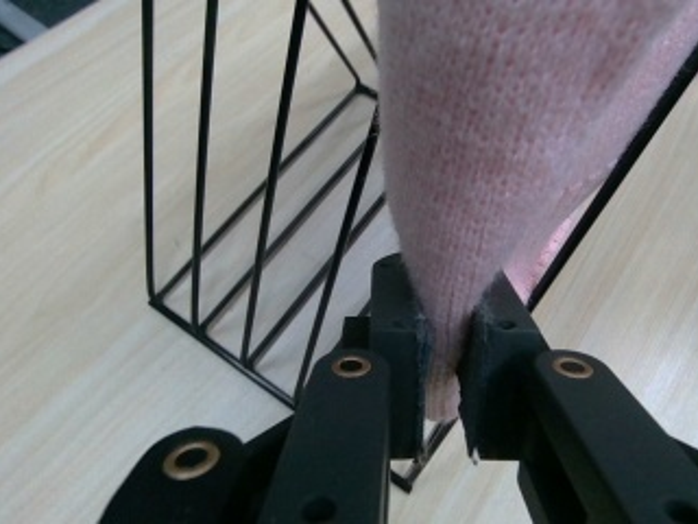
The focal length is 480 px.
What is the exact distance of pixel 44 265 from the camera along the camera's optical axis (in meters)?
0.274

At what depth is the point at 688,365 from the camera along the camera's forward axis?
0.228 metres

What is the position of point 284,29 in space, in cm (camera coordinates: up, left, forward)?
(17.1, 4.6, 35.3)

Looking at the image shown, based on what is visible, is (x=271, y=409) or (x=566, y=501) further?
(x=271, y=409)

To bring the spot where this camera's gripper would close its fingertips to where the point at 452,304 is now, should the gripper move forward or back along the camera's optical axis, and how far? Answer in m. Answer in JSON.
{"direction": "back", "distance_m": 0.028}

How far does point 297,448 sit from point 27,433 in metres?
0.234

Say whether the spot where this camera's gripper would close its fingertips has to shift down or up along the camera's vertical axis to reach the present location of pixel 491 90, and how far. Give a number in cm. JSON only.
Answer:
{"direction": "up", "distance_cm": 3.0}

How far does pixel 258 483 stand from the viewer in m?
0.063

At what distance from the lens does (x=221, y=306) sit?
253 millimetres

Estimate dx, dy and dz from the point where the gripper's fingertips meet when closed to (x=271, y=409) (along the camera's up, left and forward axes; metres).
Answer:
(-0.063, 0.056, 0.119)

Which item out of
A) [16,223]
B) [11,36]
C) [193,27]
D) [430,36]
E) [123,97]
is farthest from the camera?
[11,36]

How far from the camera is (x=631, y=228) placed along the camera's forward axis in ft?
0.869

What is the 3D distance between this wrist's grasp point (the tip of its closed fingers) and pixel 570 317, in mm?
166

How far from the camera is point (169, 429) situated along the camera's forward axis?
0.230 m

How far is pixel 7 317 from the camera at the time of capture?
26.1cm

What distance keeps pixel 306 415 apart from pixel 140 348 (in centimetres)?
21.2

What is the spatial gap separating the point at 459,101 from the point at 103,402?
236mm

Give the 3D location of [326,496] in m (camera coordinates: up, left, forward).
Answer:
(-0.025, 0.002, 0.050)

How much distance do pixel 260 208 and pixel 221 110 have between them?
8.4 centimetres

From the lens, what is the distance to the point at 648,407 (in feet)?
0.724

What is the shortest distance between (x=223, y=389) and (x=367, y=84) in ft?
0.715

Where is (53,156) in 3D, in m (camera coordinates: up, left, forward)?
(0.065, 0.182, 0.309)

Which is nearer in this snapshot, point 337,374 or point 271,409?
point 337,374

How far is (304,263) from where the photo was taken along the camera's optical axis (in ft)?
0.869

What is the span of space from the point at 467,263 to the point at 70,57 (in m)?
0.373

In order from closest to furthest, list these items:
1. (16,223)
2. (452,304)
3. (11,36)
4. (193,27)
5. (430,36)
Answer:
(430,36), (452,304), (16,223), (193,27), (11,36)

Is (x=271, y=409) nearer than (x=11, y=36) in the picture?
Yes
